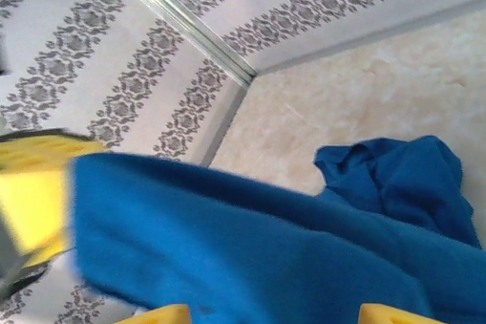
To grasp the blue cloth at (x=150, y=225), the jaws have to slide left.
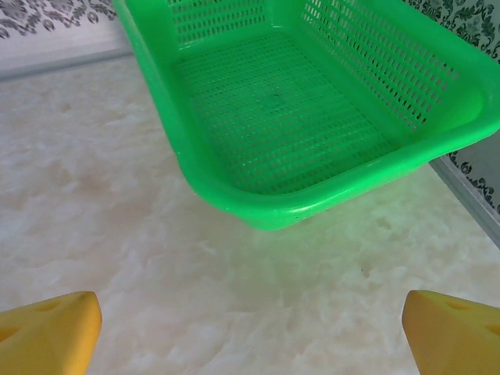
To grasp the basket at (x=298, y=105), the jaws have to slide right.
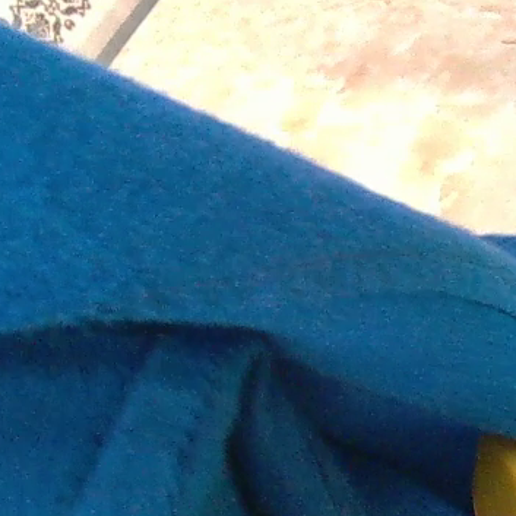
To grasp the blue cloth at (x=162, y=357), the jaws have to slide left.
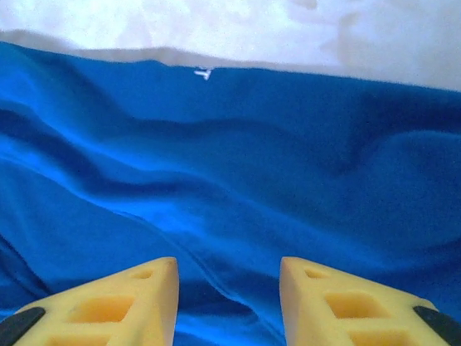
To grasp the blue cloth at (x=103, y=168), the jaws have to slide left.
